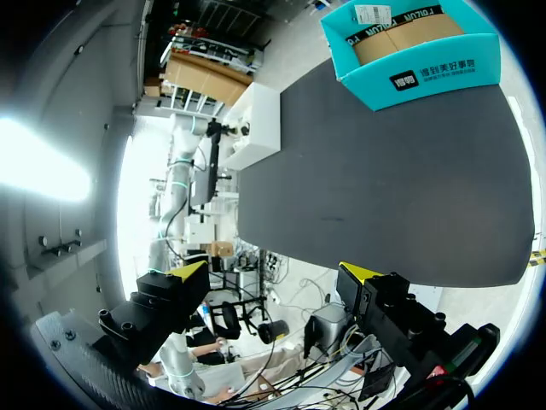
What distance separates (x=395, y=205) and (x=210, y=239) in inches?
158.70

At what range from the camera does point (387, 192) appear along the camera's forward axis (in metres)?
0.351

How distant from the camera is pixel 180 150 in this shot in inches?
30.13

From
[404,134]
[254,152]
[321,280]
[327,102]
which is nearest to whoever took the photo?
[404,134]

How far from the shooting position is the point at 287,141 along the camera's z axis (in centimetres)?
67.1

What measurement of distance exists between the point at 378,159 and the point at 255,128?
17.69 inches

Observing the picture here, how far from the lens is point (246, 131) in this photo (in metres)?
0.867

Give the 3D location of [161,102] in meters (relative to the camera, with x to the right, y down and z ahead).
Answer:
(-3.309, -2.896, 3.967)

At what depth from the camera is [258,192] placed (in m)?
0.829

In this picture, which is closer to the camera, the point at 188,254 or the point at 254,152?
the point at 254,152

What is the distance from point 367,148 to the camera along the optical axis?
1.301 feet

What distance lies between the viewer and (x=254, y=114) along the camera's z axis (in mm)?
639

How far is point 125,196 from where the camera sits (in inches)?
141.99

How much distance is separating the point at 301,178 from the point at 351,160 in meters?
0.197

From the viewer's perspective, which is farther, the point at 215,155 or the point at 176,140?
the point at 215,155

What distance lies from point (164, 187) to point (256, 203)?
1.265 metres

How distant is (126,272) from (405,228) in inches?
221.07

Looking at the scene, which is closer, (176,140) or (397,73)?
(397,73)

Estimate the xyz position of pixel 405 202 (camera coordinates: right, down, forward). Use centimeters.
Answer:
(28.1, 0.3, 31.3)

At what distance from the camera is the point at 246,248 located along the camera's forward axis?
2.336 m

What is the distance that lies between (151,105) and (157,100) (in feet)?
0.790

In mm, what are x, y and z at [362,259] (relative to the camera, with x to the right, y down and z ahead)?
(216, 142, 393)

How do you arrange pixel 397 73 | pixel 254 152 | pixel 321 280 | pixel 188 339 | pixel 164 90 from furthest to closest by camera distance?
pixel 164 90, pixel 188 339, pixel 321 280, pixel 254 152, pixel 397 73
